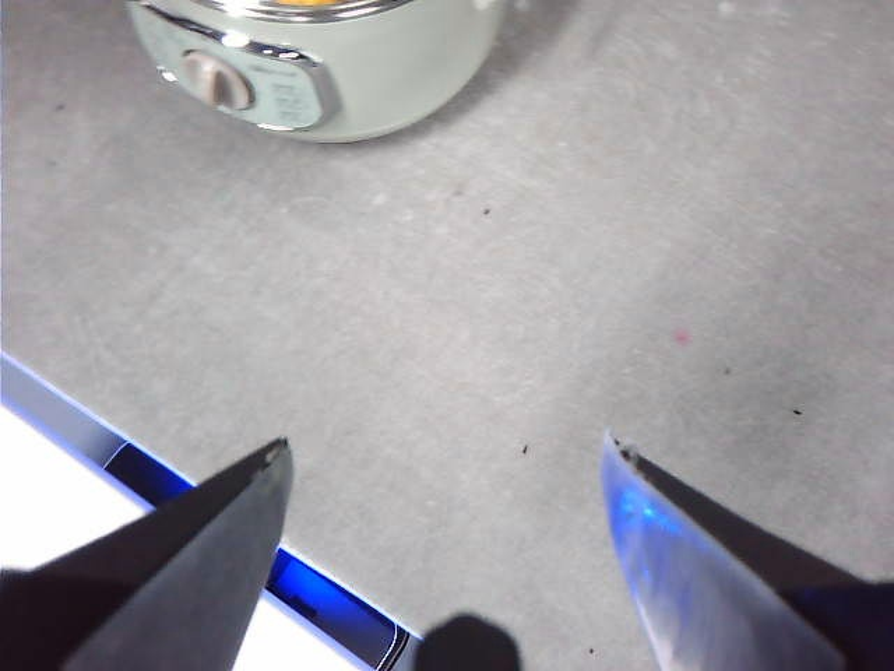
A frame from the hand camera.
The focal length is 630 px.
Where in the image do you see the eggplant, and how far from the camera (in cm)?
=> I'd need a view that shows the eggplant, and this one doesn't.
pot visible?
=> Yes.
